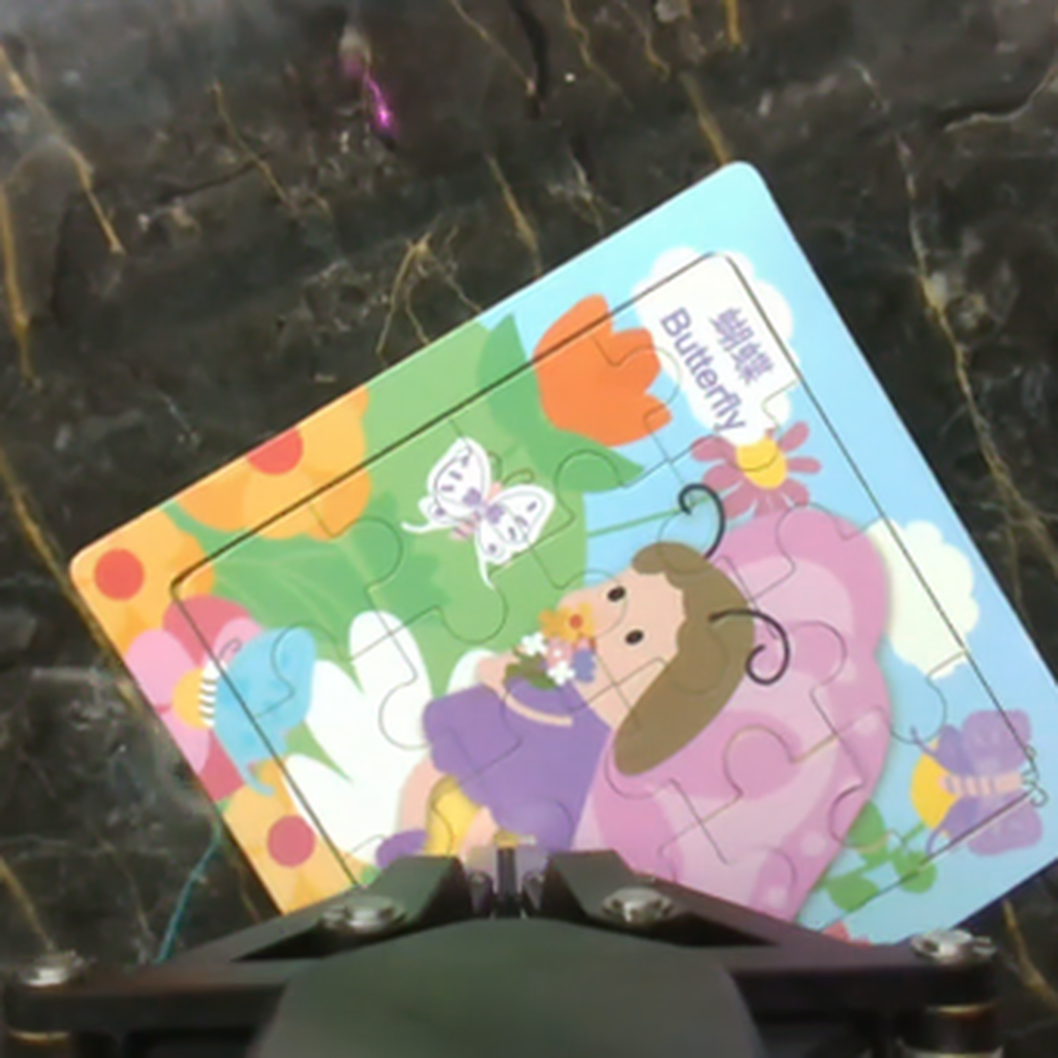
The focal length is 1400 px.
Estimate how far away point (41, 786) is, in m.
0.258
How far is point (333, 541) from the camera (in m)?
0.259
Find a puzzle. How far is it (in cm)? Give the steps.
Position in the image: (594, 547)
Endpoints: (271, 885), (937, 488)
Apparent span = sqrt((937 - 271)**2 + (885 - 488)**2) = 775 px
Physical span ~ 14.6 cm
Depth = focal length * physical span / apparent span = 1400 * 14.6 / 775 = 26.4 cm
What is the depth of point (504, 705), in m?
0.263
